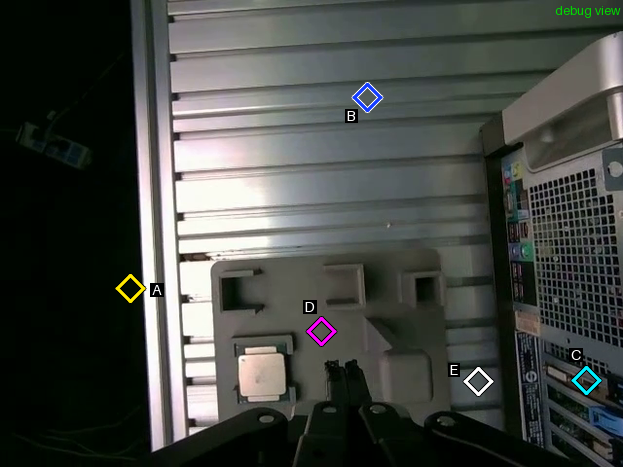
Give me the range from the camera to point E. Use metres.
Roughly 0.365 m.

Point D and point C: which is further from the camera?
Point D.

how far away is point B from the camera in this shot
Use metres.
Roughly 0.374 m.

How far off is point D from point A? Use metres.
Roughly 1.003 m.

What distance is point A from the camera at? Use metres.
Roughly 1.189 m.

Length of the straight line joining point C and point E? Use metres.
Roughly 0.099 m.

